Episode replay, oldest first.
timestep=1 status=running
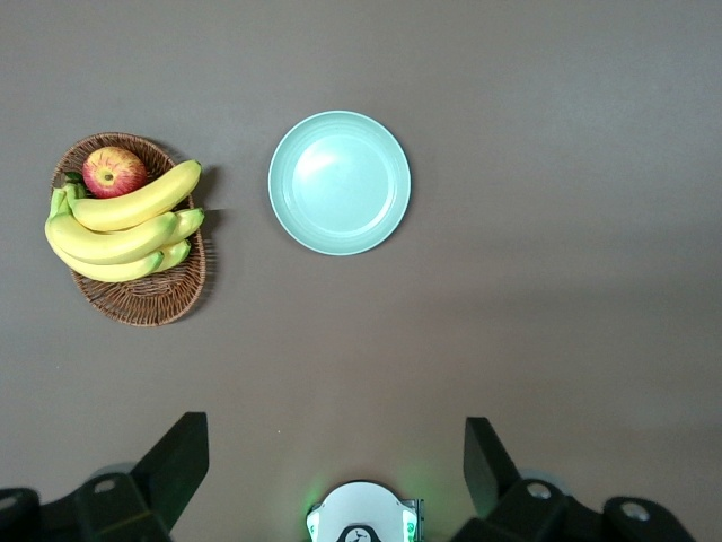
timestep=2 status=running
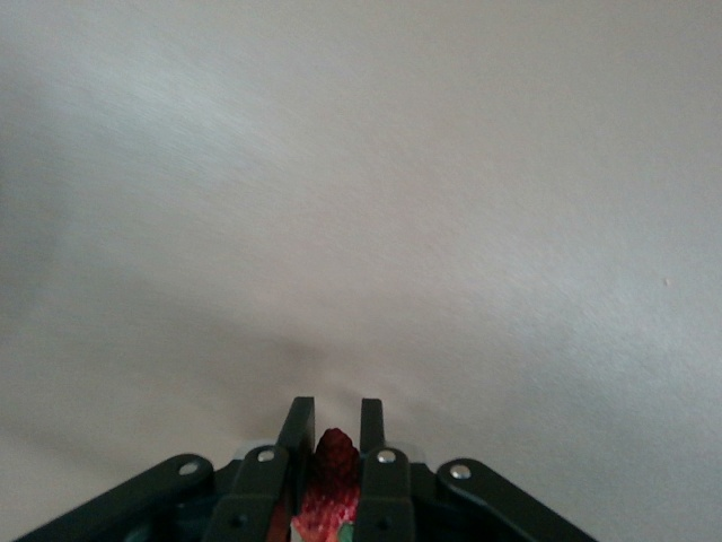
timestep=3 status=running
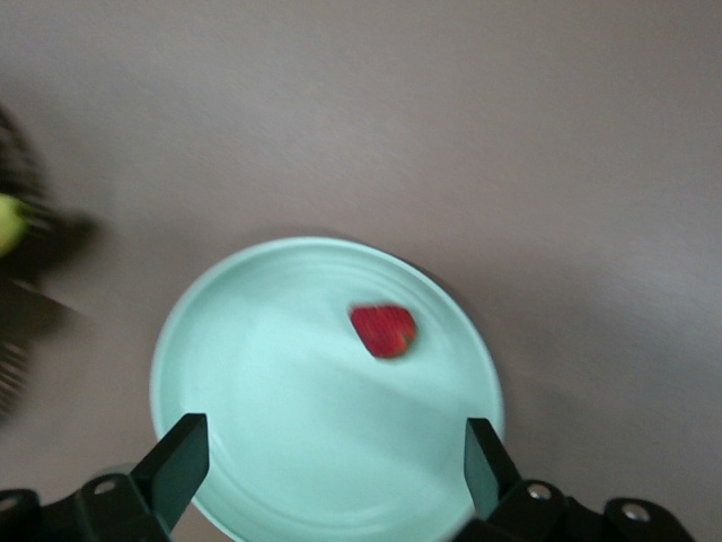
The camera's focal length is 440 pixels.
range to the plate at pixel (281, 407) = 26.9 cm
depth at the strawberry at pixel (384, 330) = 23.1 cm
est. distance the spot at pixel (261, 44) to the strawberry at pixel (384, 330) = 17.2 cm
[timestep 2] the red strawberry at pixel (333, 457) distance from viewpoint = 14.6 cm
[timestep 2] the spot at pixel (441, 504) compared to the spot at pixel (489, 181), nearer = The spot at pixel (441, 504)
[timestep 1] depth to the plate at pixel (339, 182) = 63.0 cm
